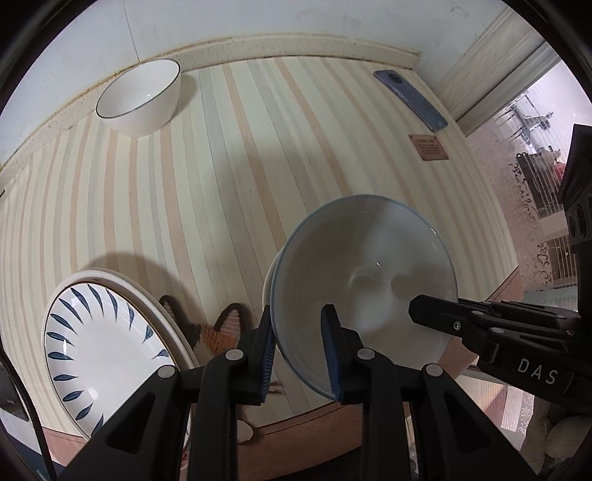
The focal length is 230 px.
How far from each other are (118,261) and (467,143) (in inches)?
23.28

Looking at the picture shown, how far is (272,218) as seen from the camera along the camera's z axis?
21.7cm

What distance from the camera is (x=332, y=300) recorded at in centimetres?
14.6

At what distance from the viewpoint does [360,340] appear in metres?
0.087

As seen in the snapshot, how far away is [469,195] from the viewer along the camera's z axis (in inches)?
11.23

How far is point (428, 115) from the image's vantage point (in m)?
0.302

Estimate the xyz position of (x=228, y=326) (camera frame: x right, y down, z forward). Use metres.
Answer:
(-0.062, 0.067, 0.189)

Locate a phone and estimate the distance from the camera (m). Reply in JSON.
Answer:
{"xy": [409, 100], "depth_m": 0.300}

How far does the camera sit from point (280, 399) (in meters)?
0.182

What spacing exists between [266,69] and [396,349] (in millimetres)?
388

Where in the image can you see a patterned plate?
(100,355)

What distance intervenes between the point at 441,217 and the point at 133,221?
373 millimetres

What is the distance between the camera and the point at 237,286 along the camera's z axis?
19.8cm

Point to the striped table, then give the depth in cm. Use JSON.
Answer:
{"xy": [222, 177], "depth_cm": 21.5}

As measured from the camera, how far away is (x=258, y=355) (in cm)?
7.9

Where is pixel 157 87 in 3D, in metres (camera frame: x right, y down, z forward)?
(-0.210, -0.246, 0.222)

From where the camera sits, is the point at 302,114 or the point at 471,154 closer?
the point at 302,114

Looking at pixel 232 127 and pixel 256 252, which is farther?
pixel 232 127

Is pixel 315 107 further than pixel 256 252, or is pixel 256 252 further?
pixel 315 107

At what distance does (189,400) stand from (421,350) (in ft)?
0.443
